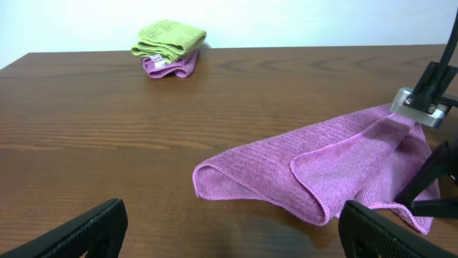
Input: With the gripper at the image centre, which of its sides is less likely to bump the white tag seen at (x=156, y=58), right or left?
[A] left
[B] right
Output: B
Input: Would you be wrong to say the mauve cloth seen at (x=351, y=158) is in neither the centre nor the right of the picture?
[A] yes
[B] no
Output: A
